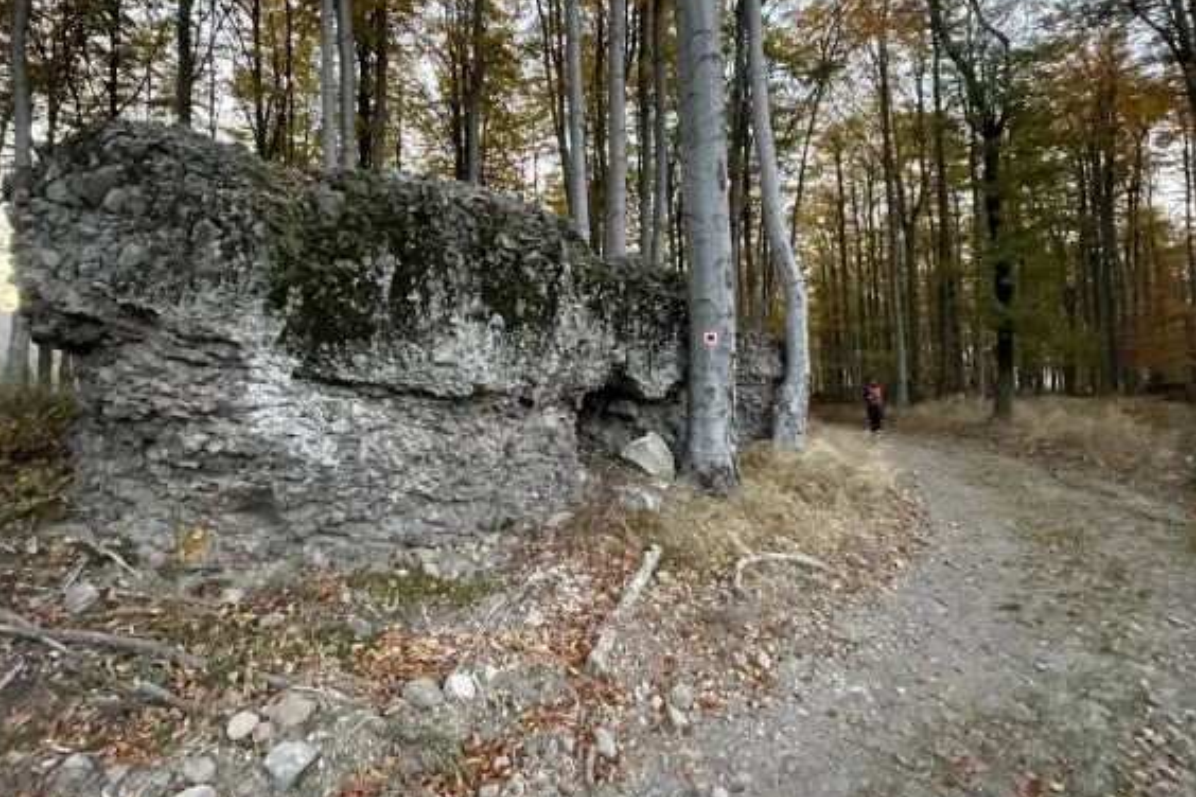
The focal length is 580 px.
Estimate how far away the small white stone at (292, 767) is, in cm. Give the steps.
Opposite edges: (313, 744), (276, 786)
Physical span: about 25.2 cm
Span in pixels = sqrt((313 - 276)^2 + (786 - 744)^2) = 56 px
Distance from the camera = focal length * physical span / span in pixels = 580 * 25.2 / 56 = 261.0 cm
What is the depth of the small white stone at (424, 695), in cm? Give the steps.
Opposite edges: (400, 694), (443, 694)
Physical span: about 22.4 cm
Span in pixels = 443 - 400 = 43 px
Distance from the camera = focal length * physical span / span in pixels = 580 * 22.4 / 43 = 302.1 cm
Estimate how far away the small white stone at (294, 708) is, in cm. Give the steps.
Opposite edges: (272, 710), (315, 710)
Physical span: about 21.3 cm
Span in pixels = 315 - 272 = 43 px
Distance from the camera = focal length * physical span / span in pixels = 580 * 21.3 / 43 = 287.3 cm
